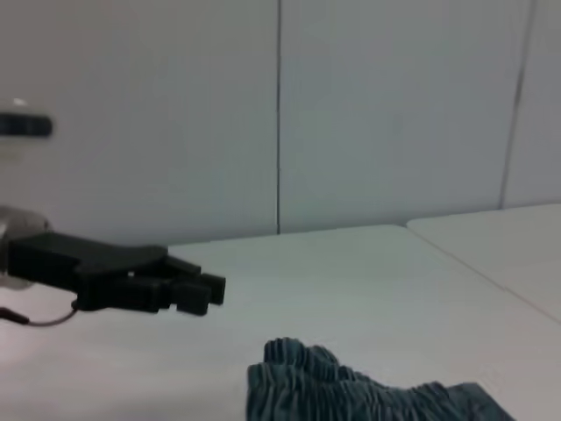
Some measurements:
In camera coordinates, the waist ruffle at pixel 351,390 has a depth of 34.8 centimetres.
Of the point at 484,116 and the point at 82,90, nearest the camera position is the point at 82,90.
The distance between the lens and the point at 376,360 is 47.3 centimetres.
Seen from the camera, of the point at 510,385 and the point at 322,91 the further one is the point at 322,91.
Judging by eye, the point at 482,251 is 70.8 centimetres from the camera.
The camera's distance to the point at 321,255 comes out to 69.9 centimetres.
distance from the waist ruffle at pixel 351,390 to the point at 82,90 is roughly 47.8 centimetres
